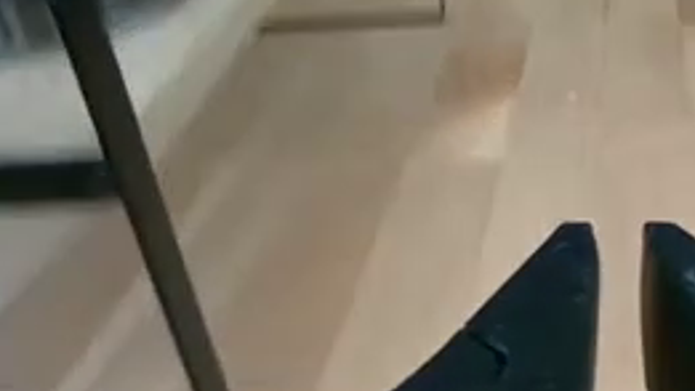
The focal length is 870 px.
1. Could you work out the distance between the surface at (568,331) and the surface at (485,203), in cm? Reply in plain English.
Taking depth into account, the surface at (568,331) and the surface at (485,203) are 32.1 cm apart.
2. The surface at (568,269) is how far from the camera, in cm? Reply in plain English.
Measured from the camera, the surface at (568,269) is 8.7 cm away.
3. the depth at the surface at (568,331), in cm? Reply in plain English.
The z-distance from the camera to the surface at (568,331) is 7.3 cm.
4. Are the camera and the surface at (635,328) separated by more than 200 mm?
Yes
